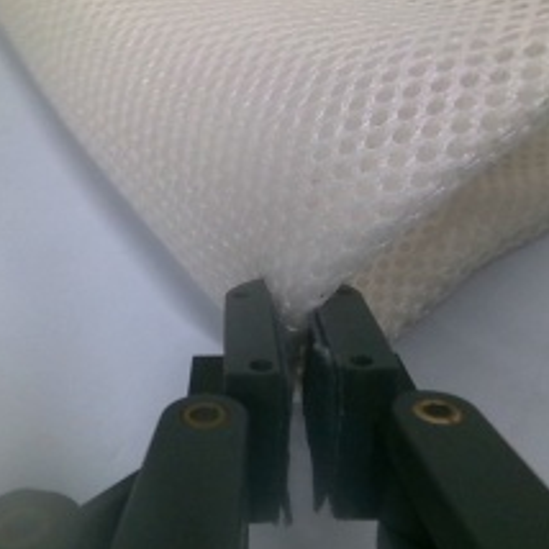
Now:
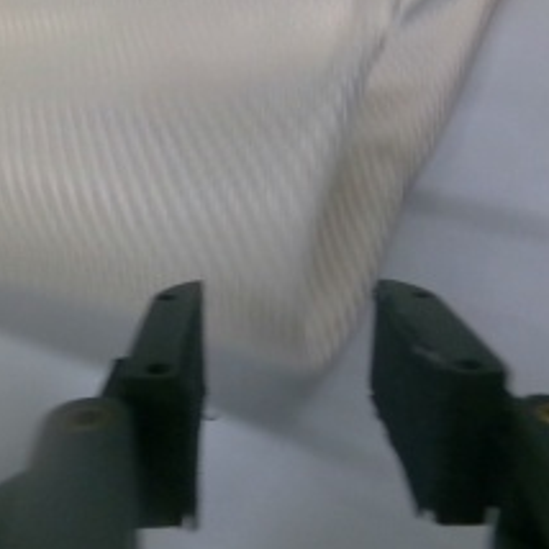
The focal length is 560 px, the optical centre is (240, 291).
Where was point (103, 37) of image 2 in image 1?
out of view
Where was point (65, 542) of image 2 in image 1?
on the gripper
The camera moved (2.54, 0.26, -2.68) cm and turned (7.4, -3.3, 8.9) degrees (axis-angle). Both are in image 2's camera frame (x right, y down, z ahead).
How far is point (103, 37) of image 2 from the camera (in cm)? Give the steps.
Same point in image 1: out of view, so can't triangulate
Depth ≈ 22.7 cm
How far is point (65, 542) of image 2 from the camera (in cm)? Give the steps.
Same point in image 1: it moves with the camera, so can't triangulate
Depth ≈ 5.2 cm
